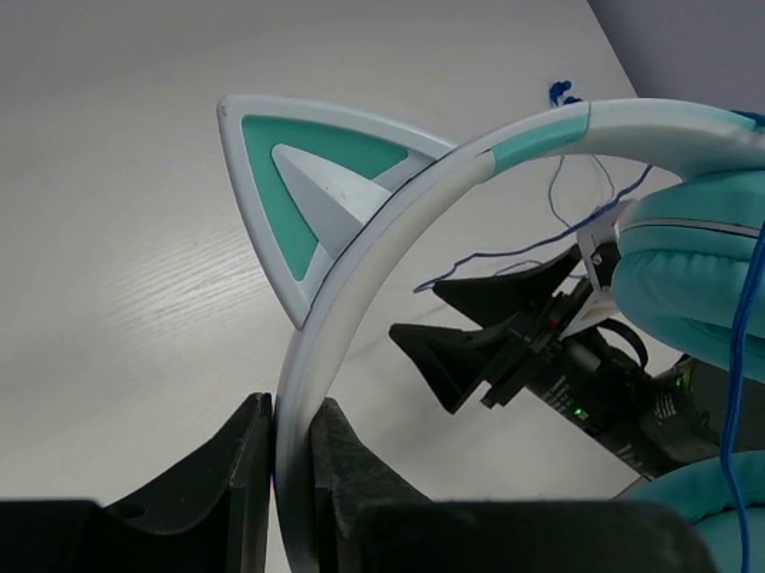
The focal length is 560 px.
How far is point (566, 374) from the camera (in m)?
0.359
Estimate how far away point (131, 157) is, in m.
0.504
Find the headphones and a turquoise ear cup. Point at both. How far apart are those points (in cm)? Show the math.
Headphones: pixel (340, 186), depth ≈ 12.0 cm
Turquoise ear cup: pixel (681, 273), depth ≈ 13.2 cm
Offset in the image plane ≈ 8.4 cm
Depth offset = 13.2 - 12.0 = 1.2 cm
Straight-line distance = √(offset in the image plane² + depth offset²) = √(8.4² + 1.2²) = 8.5 cm
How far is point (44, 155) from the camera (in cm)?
48.1
